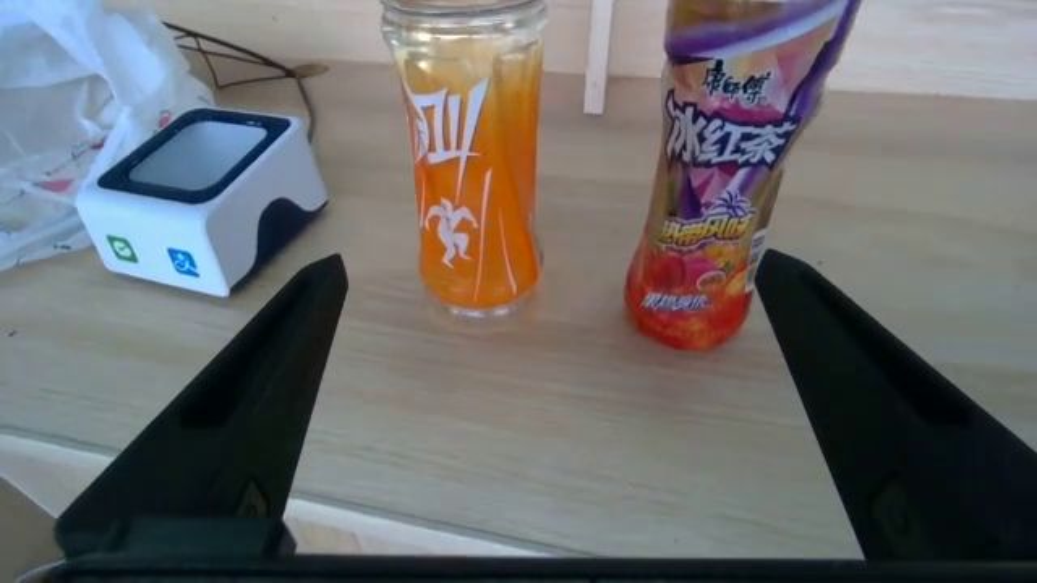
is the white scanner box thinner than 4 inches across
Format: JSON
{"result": false}
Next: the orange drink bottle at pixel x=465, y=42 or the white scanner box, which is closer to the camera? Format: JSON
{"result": "orange drink bottle"}
